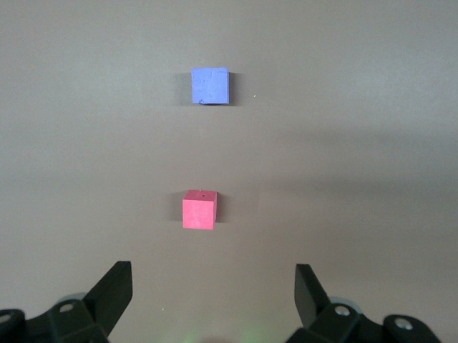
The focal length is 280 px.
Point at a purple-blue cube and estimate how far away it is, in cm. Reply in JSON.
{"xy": [210, 81], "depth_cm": 47.2}
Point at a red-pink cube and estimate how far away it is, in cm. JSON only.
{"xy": [199, 203], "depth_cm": 52.8}
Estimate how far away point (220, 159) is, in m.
0.564
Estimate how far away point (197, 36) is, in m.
0.509
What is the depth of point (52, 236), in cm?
62.4
